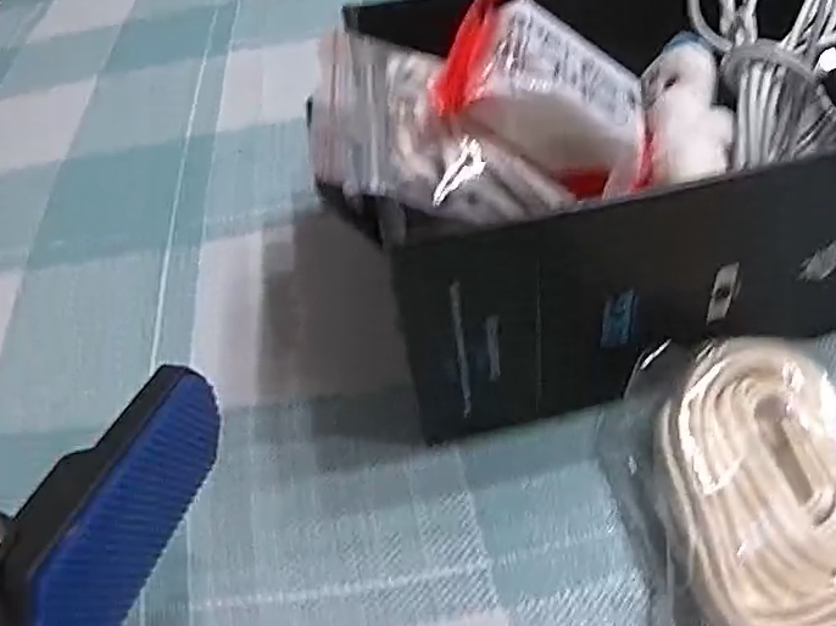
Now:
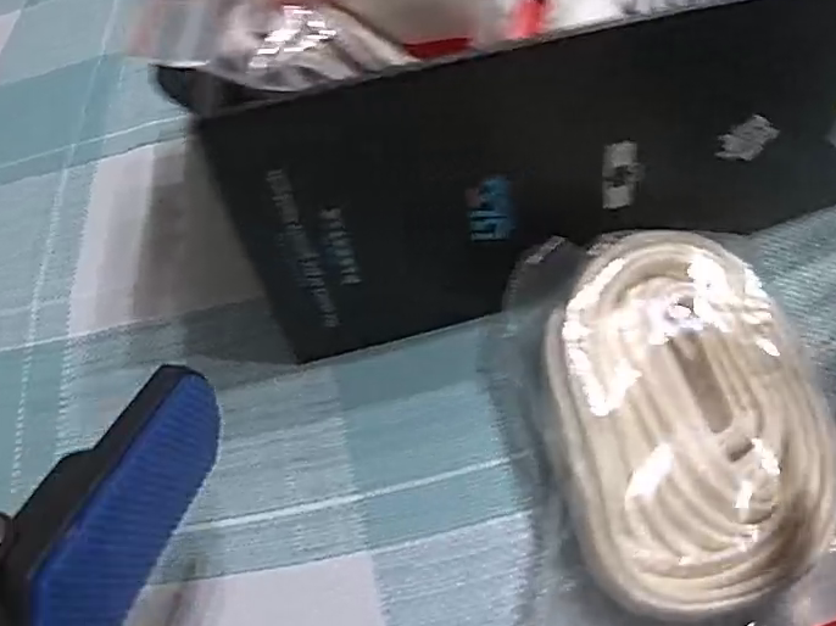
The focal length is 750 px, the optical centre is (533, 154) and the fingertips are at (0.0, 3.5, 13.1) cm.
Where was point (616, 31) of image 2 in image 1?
[736, 180]
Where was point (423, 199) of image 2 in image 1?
[565, 309]
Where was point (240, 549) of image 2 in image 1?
[384, 608]
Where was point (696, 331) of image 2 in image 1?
[781, 422]
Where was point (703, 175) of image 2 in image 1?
[785, 291]
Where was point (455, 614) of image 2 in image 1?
out of view
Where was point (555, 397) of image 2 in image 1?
[670, 476]
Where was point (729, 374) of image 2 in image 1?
[809, 457]
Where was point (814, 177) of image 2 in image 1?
out of view
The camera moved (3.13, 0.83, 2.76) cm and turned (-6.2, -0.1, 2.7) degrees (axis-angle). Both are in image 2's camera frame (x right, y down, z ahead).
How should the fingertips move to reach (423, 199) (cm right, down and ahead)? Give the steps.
In image 1: (565, 309)
Lens distortion: small
Corrected for the turn = (565, 309) rotated by (6.2, 0.1, -2.7) degrees = (571, 224)
Parallax in x = 571 − 423 = 148 px
Pixels from centre = 571 − 533 = 38 px
Depth = (focal length × move right − pixels from centre × move ahead) / parallax = (750 × 3.13 − 38 × 2.76) / 148 = (2347.5 − 104.88) / 148 = 2242.62 / 148 = 15.2 cm
Right of the camera = (x − centre x) × depth / focal length = (423 − 533) × 15.2 / 750 = -2.2 cm
Down from the camera = (y − centre y) × depth / focal length = (199 − 154) × 15.2 / 750 = 0.9 cm
From the fingertips = (right, down, depth) − fingertips = (-2.2, 0.9, 15.2) − (0.0, 3.5, 13.1) = (-2.2, -2.6, 2.1) cm
If I closed now, would that point be between the fingertips? no
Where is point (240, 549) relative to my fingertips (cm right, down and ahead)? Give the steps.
In image 1: (384, 608)
Lens distortion: too large to triangulate
Depth by eye ≈ 13.2 cm
Right of the camera ≈ -6.1 cm
Down from the camera ≈ 8.3 cm
From the fingertips = (right, down, depth) − fingertips = (-6.1, 8.3, 13.2) − (0.0, 3.5, 13.1) = (-6.1, 4.8, 0.1) cm
If I closed now, would that point be between the fingertips? no
